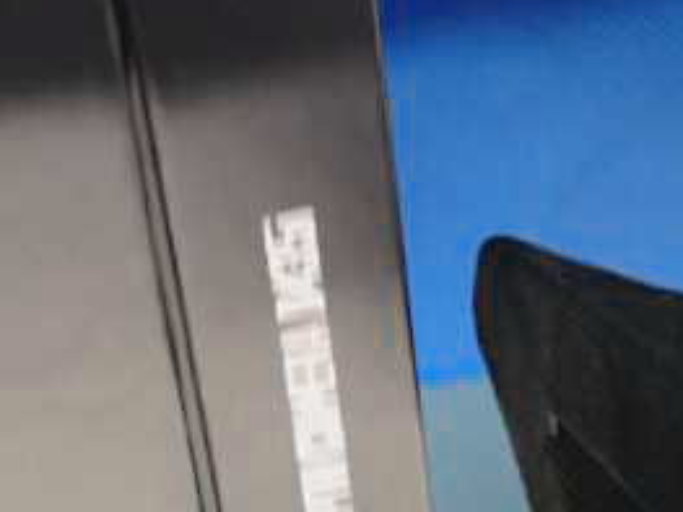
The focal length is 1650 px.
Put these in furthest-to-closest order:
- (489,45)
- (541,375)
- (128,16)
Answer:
(489,45) → (541,375) → (128,16)

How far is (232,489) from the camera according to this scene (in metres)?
0.150

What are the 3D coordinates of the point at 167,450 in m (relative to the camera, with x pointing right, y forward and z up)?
(-0.015, 0.146, -0.017)

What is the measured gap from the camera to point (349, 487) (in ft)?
0.501

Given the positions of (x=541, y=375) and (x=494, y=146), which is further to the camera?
(x=494, y=146)

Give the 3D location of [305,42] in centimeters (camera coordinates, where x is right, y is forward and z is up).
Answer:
(-0.3, 13.1, 1.7)

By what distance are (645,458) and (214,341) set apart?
0.125 ft

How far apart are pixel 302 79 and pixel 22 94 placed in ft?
0.073

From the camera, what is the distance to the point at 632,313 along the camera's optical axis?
0.448 ft

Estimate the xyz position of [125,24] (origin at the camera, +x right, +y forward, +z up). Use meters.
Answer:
(-0.016, 0.128, 0.018)

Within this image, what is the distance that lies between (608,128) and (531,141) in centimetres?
1.1

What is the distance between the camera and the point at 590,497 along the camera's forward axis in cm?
14.3

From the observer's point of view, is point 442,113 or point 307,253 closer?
point 307,253

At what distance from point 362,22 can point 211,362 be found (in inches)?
1.28

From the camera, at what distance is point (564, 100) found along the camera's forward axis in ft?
0.778

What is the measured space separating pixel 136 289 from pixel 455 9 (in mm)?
101

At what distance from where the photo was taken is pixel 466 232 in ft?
0.802

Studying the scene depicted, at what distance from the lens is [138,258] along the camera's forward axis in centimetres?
13.7

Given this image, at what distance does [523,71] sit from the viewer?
0.767ft

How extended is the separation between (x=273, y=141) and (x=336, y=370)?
2.3 cm

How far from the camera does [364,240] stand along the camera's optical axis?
14.1 centimetres

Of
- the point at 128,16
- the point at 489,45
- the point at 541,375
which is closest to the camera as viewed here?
the point at 128,16

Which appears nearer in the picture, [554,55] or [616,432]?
[616,432]
